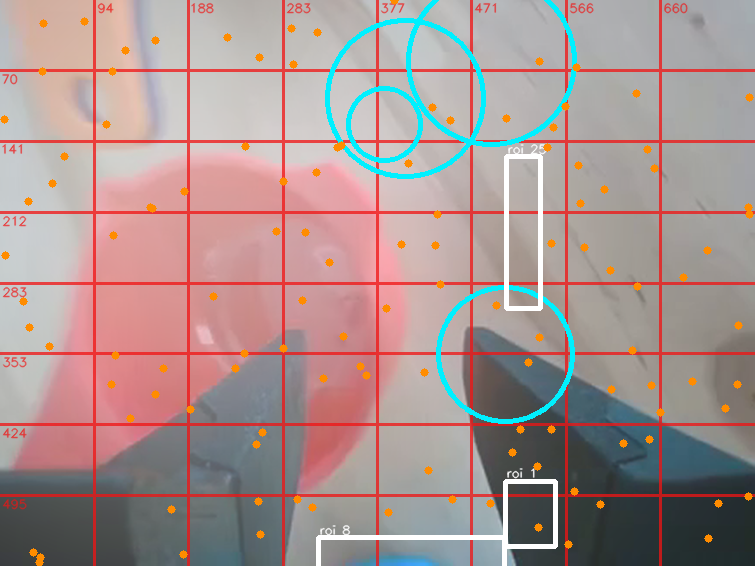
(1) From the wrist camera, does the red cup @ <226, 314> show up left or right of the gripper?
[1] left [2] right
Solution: 1
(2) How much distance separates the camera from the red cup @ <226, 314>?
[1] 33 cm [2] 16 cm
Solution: 2
